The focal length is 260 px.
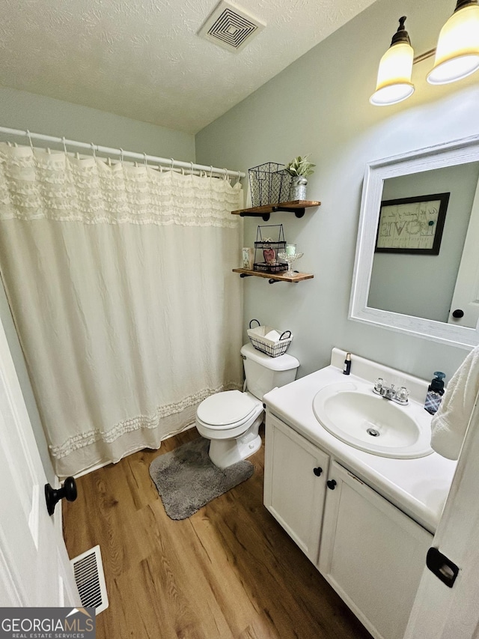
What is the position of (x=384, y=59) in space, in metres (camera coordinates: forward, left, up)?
(0.90, -0.50, 0.90)

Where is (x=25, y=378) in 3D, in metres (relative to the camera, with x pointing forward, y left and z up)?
(1.35, 1.11, -0.31)

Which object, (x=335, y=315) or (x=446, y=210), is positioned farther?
(x=335, y=315)

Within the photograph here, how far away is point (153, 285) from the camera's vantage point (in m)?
1.73

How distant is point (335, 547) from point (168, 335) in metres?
1.45

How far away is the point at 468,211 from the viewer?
94 cm

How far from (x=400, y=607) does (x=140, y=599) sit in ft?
3.34

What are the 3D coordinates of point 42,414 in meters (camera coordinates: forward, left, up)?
(1.51, 1.14, -0.55)

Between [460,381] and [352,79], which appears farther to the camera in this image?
[352,79]

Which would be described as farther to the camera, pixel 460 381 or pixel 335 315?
pixel 335 315

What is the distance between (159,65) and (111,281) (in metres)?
1.19

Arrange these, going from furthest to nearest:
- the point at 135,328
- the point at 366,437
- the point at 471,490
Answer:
the point at 135,328
the point at 366,437
the point at 471,490

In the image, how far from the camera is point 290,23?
115 cm

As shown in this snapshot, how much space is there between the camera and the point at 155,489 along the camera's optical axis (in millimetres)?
1605

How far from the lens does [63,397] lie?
5.12 feet

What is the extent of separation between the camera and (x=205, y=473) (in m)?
1.69

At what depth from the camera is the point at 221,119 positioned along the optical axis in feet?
6.41

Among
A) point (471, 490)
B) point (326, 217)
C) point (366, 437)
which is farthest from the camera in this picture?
point (326, 217)

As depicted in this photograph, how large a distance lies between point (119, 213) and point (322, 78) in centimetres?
127

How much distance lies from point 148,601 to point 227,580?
0.34 metres

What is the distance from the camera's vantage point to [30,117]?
1650mm

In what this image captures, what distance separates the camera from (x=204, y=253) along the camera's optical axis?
1.89 metres

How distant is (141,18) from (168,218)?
853 mm
